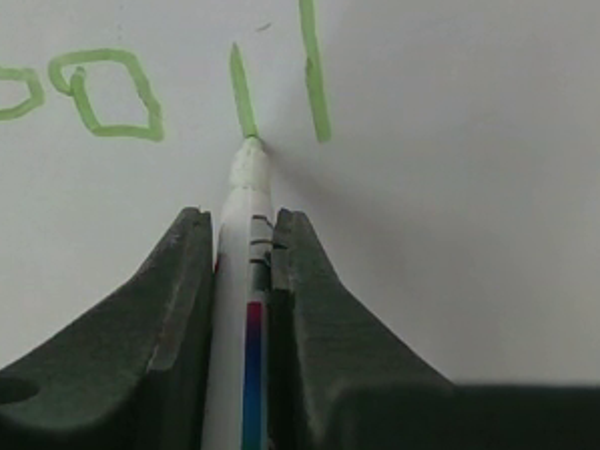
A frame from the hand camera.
far object point (83,115) vs the white marker at (251,306):
point (83,115)
camera-to-point (474,244) distance (cm):
19.5
nearest pick (point (588,352), point (386,362)):
point (386,362)
point (157,81) camera distance (cm):
18.1
